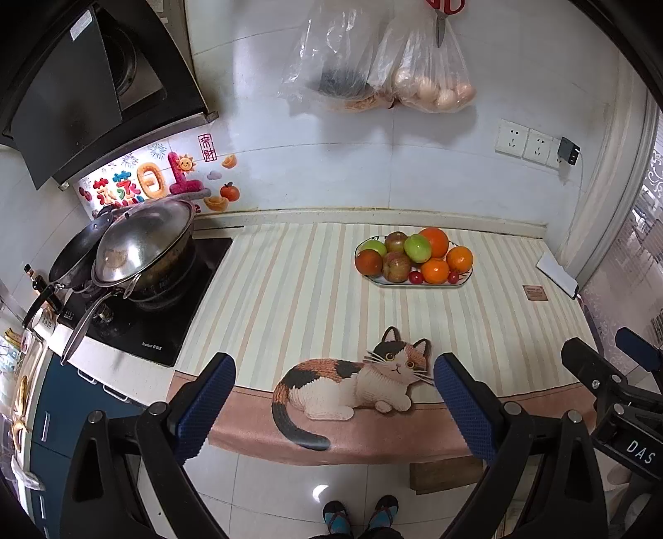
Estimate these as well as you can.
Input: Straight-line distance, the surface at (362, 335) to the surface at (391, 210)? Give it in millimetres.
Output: 363 millimetres
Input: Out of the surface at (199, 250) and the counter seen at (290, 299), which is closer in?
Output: the counter seen at (290, 299)
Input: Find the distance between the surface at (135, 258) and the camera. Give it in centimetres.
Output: 40.4 centimetres
